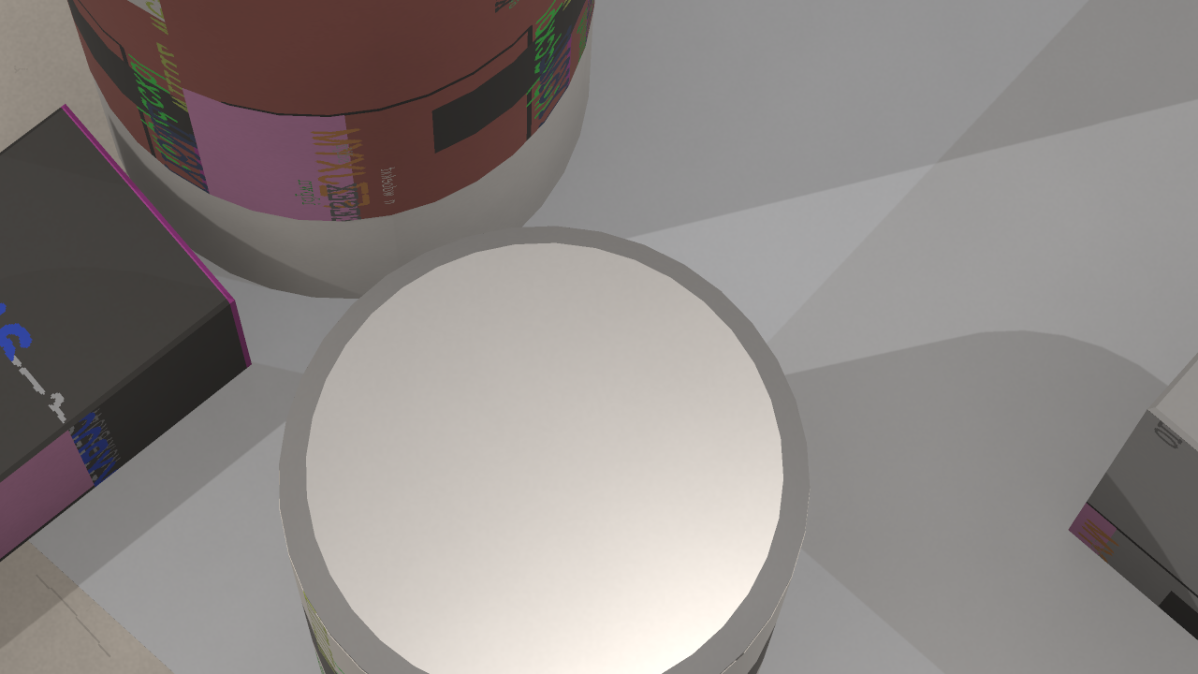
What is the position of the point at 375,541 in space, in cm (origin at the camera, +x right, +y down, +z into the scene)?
(-3.1, 2.8, 43.5)

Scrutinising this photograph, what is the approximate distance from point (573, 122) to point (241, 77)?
0.10 meters

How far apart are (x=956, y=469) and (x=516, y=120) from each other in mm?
104

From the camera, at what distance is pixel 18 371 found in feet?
1.70

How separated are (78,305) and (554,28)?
93mm

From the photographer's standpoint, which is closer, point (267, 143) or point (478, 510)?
point (478, 510)

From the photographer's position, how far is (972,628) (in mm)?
546

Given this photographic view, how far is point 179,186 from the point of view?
0.53m

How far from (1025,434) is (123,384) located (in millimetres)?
158

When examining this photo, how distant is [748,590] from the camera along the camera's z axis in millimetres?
434

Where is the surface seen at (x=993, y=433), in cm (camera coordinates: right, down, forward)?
(6.9, 1.7, 55.7)

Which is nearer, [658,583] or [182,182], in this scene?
[658,583]

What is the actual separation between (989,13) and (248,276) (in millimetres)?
144

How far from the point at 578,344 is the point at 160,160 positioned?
0.363ft

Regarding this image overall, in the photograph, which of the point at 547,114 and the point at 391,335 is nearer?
the point at 391,335

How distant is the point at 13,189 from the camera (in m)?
0.53

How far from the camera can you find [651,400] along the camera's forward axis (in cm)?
44.2

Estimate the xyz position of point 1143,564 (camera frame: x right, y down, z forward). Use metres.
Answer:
(0.092, 0.038, 0.536)

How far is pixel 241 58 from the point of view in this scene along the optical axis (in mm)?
461

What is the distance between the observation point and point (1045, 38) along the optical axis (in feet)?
1.90

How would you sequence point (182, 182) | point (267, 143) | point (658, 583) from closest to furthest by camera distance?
1. point (658, 583)
2. point (267, 143)
3. point (182, 182)

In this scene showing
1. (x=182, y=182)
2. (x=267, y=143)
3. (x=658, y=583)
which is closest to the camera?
(x=658, y=583)

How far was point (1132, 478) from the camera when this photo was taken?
0.51m
